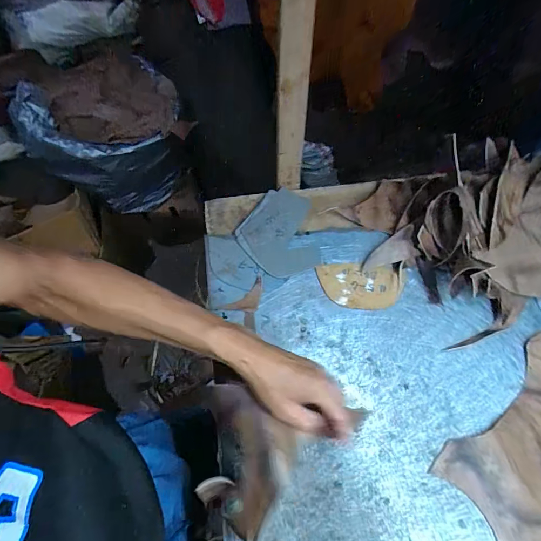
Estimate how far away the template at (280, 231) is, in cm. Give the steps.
Opposite edges: (280, 189), (280, 278)
Actual size ≈ 13.8 cm
Size in pixels = 278 − 189 = 89 px
Focal length ≈ 350 px
Depth = focal length × actual size ÷ size in pixels = 350 × 13.8 ÷ 89 = 54.3 cm
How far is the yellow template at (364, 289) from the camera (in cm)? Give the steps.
Opposite edges: (319, 284), (403, 284)
Actual size ≈ 12.3 cm
Size in pixels = 403 − 319 = 84 px
Depth = focal length × actual size ÷ size in pixels = 350 × 12.3 ÷ 84 = 51.2 cm
